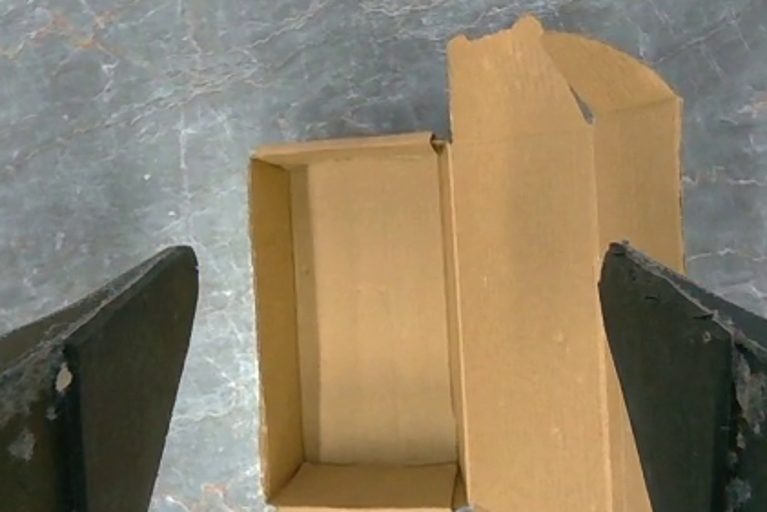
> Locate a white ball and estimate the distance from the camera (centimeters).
I can't see the white ball here.
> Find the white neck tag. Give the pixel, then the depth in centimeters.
No white neck tag in view, so I can't say.
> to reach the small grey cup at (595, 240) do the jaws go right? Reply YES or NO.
This image doesn't seem to have a small grey cup in it.
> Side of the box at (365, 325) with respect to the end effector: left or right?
Left.
